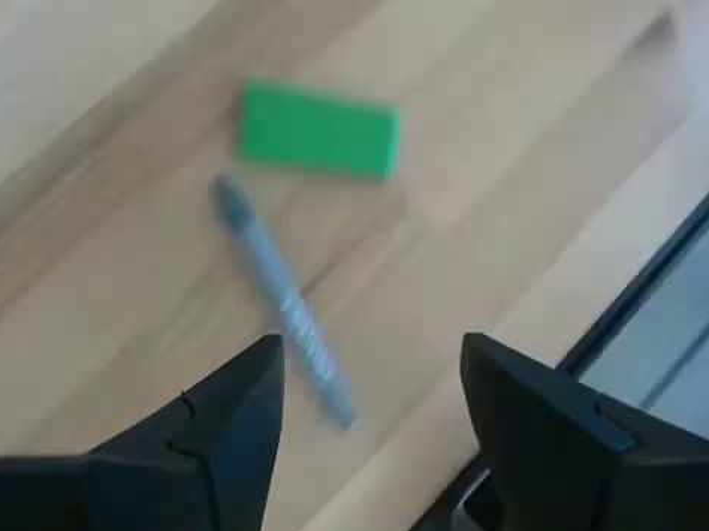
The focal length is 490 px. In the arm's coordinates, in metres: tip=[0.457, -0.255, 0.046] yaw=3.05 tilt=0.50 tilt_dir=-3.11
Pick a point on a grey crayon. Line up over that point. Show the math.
Grey crayon: pixel (259, 252)
Going straight down, the gripper lands at: (295, 299)
Gap right in the image ≈ -0.011 m
Gap up in the image ≈ 0.016 m
Image right, in the arm's axes = (cos(yaw), sin(yaw)) = (cos(3.05), sin(3.05)) = (-0.996, 0.091)
Image up, in the arm's axes = (-sin(yaw), cos(yaw)) = (-0.091, -0.996)
Move = gap right · image right + gap up · image up = -0.011 · (-0.996, 0.091) + 0.016 · (-0.091, -0.996) = (0.009, -0.017) m
Target = tip + move = (0.457, -0.255) + (0.009, -0.017) = (0.466, -0.272) m
Distance to move = √(0.009² + (-0.017)²) = 0.019 m
Already lined up (within 0.02 m)? 0.019 < 0.02, so yes
